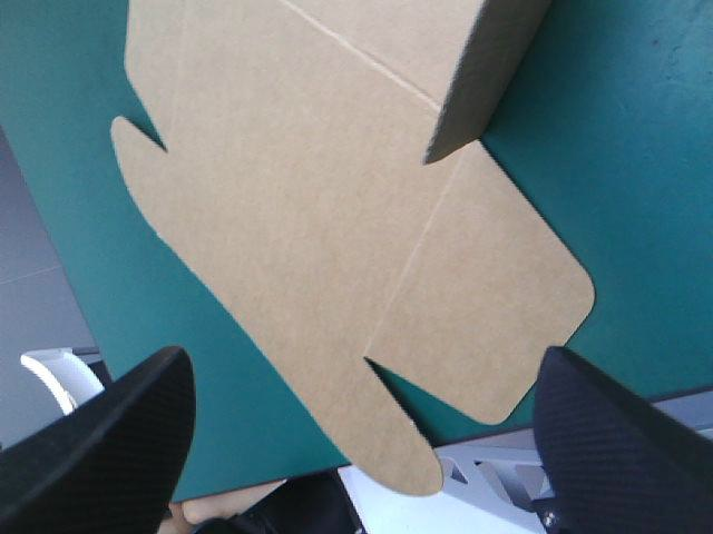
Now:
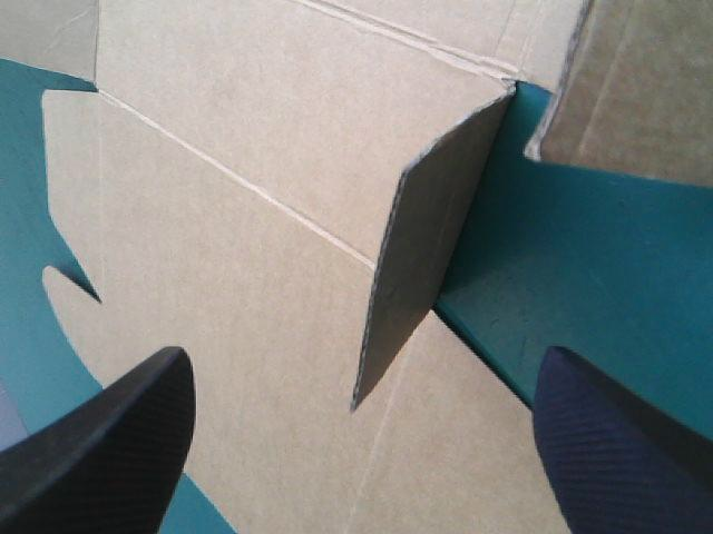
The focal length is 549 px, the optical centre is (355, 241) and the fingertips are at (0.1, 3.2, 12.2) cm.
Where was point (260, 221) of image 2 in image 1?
[334, 67]
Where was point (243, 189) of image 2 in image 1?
[323, 37]
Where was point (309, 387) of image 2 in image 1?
[356, 219]
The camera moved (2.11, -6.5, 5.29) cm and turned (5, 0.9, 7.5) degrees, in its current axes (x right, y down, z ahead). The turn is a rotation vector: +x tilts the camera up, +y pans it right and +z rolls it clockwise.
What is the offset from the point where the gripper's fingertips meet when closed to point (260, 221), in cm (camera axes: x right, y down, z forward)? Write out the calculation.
Same point in image 1: (334, 67)
Lens distortion: small
With the camera's turn undone = (334, 67) rotated by (-5, -0.9, -7.5) degrees = (307, 123)
Parallax in y = 123 − 221 = -98 px
Pixels from centre = 123 − 241 = -118 px
Depth = (focal length × move down − pixels from centre × move ahead) / parallax = (549 × (-6.5) − (-118) × 5.29) / (-98) = (-3568.5 − (-624.22)) / (-98) = -2944.28 / (-98) = 30.0 cm
Right of the camera = (x − centre x) × depth / focal length = (260 − 355) × 30.0 / 549 = -5.2 cm
Down from the camera = (y − centre y) × depth / focal length = (221 − 241) × 30.0 / 549 = -1.1 cm
Offset = (right, down, depth) − fingertips = (-5.2, -1.1, 30.0) − (0.1, 3.2, 12.2) = (-5.3, -4.3, 17.8) cm
Between the fingers? no
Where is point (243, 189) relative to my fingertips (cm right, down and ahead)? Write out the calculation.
Same point in image 1: (323, 37)
Lens distortion: small
With the camera's turn undone = (323, 37) rotated by (-5, -0.9, -7.5) degrees = (293, 96)
Parallax in y = 96 − 189 = -93 px
Pixels from centre = 96 − 241 = -145 px
Depth = (focal length × move down − pixels from centre × move ahead) / parallax = (549 × (-6.5) − (-145) × 5.29) / (-93) = (-3568.5 − (-767.05)) / (-93) = -2801.45 / (-93) = 30.1 cm
Right of the camera = (x − centre x) × depth / focal length = (243 − 355) × 30.1 / 549 = -6.1 cm
Down from the camera = (y − centre y) × depth / focal length = (189 − 241) × 30.1 / 549 = -2.9 cm
Offset = (right, down, depth) − fingertips = (-6.1, -2.9, 30.1) − (0.1, 3.2, 12.2) = (-6.2, -6.1, 17.9) cm
Between the fingers? no
